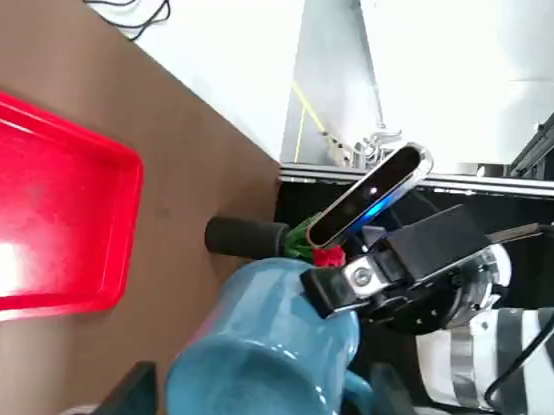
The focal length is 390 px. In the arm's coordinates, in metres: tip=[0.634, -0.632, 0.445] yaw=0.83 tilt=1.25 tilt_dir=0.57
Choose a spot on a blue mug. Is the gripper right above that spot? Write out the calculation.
Blue mug: pixel (254, 380)
Spot straight below the gripper: left of the image
Error right in the image ~ 0.009 m
Error up in the image ~ -0.015 m
Image right, in the arm's axes = (cos(yaw), sin(yaw)) = (cos(0.83), sin(0.83)) = (0.675, 0.738)
Image up, in the arm's axes = (-sin(yaw), cos(yaw)) = (-0.738, 0.675)
Move = error right * image right + error up * image up = 0.009 * (0.675, 0.738) + (-0.015) * (-0.738, 0.675) = (0.017, -0.003) m
Goal = tip + move = (0.634, -0.632) + (0.017, -0.003) = (0.651, -0.635) m
Length of the move = sqrt(0.017**2 + (-0.003)**2) = 0.017 m
Lined up (within 0.02 m)? 0.017 < 0.02, so yes
